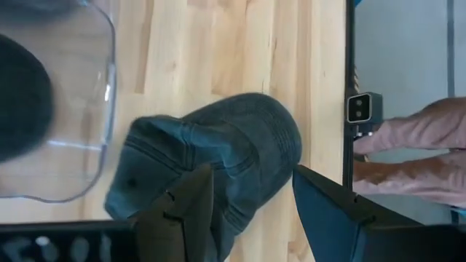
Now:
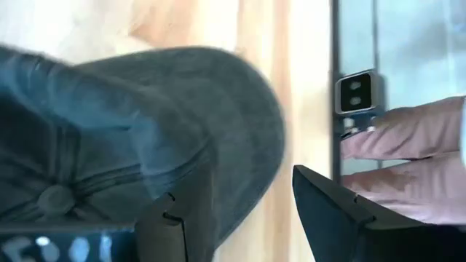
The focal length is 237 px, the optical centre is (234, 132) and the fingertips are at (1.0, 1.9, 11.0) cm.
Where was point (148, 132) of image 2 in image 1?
[226, 149]
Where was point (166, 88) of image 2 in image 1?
[232, 122]
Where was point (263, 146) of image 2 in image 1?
[286, 150]
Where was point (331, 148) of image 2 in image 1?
[343, 147]
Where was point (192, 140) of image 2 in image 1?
[245, 150]
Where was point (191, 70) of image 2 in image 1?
[244, 110]
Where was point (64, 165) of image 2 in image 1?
[188, 162]
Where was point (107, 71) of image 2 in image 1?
[203, 117]
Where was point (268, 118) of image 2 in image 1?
[289, 134]
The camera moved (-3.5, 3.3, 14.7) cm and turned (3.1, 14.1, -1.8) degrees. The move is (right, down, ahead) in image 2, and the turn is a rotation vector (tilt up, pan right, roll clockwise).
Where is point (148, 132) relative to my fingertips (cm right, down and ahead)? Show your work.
Same point in image 1: (226, 149)
Lens distortion: small
With the camera's turn undone = (226, 149) rotated by (-3.1, -14.1, 1.8) degrees = (165, 162)
Shift in y = 162 - 132 = 30 px
Pixels from centre = 162 - 132 = 30 px
Depth = (focal length * move down - pixels from centre * move ahead) / shift = (237 * 3.3 - 30 * 14.7) / 30 = (782.1 - 441) / 30 = 341.1 / 30 = 11.4 cm
Right of the camera = (x - centre x) * depth / focal length = (148 - 234) * 11.4 / 237 = -4.1 cm
Down from the camera = (y - centre y) * depth / focal length = (132 - 132) * 11.4 / 237 = 0.0 cm
From the fingertips = (right, down, depth) - fingertips = (-4.1, 0.0, 11.4) - (1.0, 1.9, 11.0) = (-5.1, -1.9, 0.4) cm
If I closed now, would that point be between the fingertips? no
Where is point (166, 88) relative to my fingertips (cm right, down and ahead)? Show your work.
Same point in image 1: (232, 122)
Lens distortion: small
With the camera's turn undone = (232, 122) rotated by (-3.1, -14.1, 1.8) degrees = (172, 134)
Shift in y = 134 - 88 = 46 px
Pixels from centre = 134 - 132 = 2 px
Depth = (focal length * move down - pixels from centre * move ahead) / shift = (237 * 3.3 - 2 * 14.7) / 46 = (782.1 - 29.4) / 46 = 752.7 / 46 = 16.4 cm
Right of the camera = (x - centre x) * depth / focal length = (166 - 234) * 16.4 / 237 = -4.7 cm
Down from the camera = (y - centre y) * depth / focal length = (88 - 132) * 16.4 / 237 = -3.0 cm
From the fingertips = (right, down, depth) - fingertips = (-4.7, -3.0, 16.4) - (1.0, 1.9, 11.0) = (-5.7, -4.9, 5.4) cm
If I closed now, would that point be between the fingertips? no
